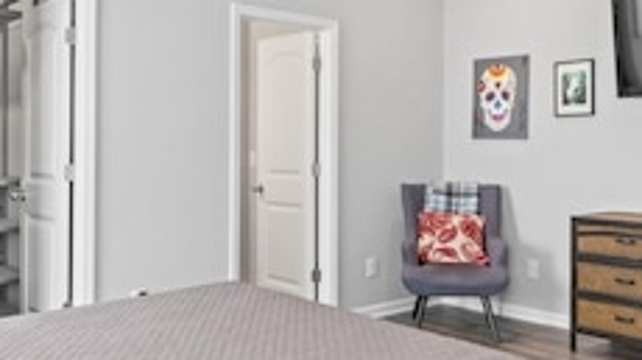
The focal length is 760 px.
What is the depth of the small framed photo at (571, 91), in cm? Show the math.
Opposite edges: (575, 59), (574, 118)
Real size: about 38.5 cm
Apparent size = sqrt((575 - 574)^2 + (118 - 59)^2) = 59 px
Distance from the camera = focal length * real size / apparent size = 760 * 38.5 / 59 = 495.9 cm
